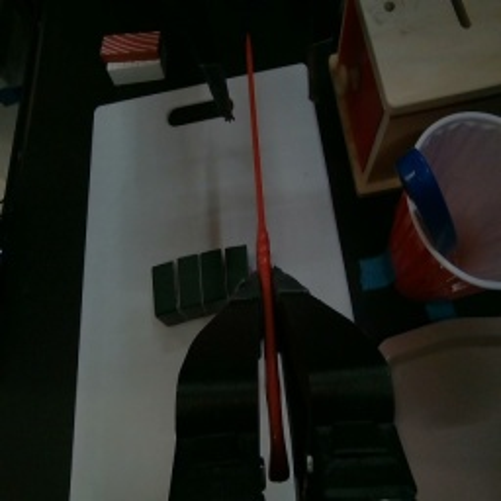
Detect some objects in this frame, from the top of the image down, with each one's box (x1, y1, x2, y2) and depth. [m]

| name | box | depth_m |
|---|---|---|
| wooden box | [329, 0, 501, 196] | 0.238 |
| red and white block | [100, 31, 164, 84] | 0.374 |
| white cutting board | [70, 65, 352, 501] | 0.350 |
| red plastic cup | [389, 112, 501, 301] | 0.239 |
| green block | [225, 245, 249, 296] | 0.280 |
| green block | [200, 249, 227, 315] | 0.278 |
| green block | [178, 254, 204, 319] | 0.274 |
| green block | [153, 262, 184, 325] | 0.279 |

